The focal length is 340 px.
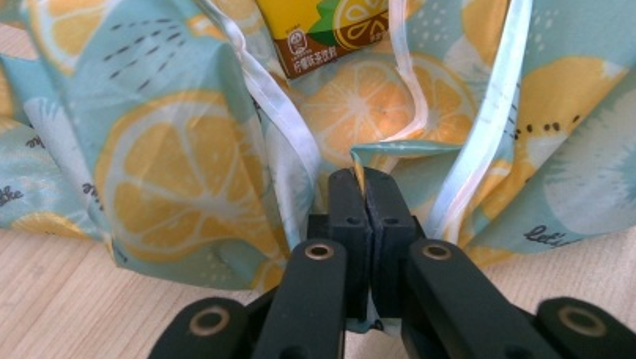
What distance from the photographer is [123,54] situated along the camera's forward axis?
82 millimetres

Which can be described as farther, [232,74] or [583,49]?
[583,49]

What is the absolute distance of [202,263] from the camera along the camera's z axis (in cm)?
10.0

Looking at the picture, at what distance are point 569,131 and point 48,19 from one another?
6.18 inches

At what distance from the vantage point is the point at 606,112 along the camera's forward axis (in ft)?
0.388

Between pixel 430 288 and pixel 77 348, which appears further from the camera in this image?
pixel 77 348

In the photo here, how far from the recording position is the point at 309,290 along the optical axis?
0.203 feet

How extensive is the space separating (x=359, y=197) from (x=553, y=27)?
0.089 metres

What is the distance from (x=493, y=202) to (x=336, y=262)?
0.064m

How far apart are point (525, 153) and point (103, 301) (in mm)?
168

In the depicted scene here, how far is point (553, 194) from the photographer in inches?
5.06

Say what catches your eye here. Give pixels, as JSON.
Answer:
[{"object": "carton", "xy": [328, 24]}]

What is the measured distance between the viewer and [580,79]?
0.370 ft

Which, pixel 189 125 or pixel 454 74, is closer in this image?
pixel 189 125

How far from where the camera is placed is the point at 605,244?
0.509ft

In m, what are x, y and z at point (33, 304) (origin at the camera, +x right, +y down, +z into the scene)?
(-0.114, 0.050, 0.138)

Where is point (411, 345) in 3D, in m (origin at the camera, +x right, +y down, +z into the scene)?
(0.020, 0.035, 0.072)

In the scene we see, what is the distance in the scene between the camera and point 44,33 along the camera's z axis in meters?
0.081
